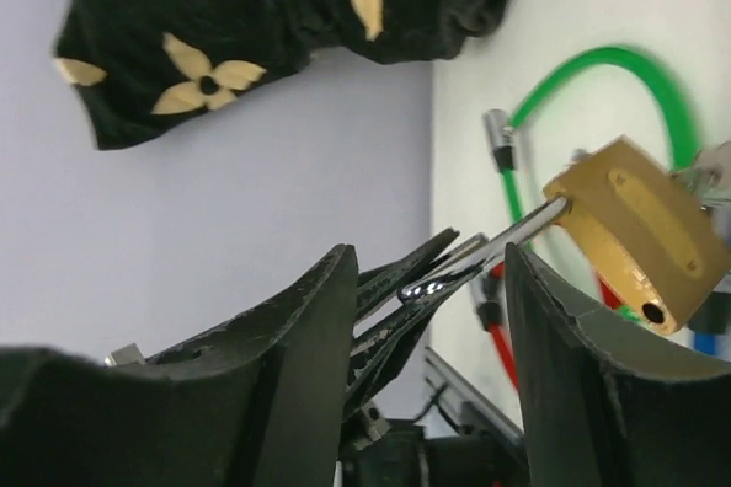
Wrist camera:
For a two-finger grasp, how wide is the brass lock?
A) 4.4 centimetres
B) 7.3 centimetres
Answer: A
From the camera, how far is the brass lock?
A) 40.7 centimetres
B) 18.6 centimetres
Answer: B
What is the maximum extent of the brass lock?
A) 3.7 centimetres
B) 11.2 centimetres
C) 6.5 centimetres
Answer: C
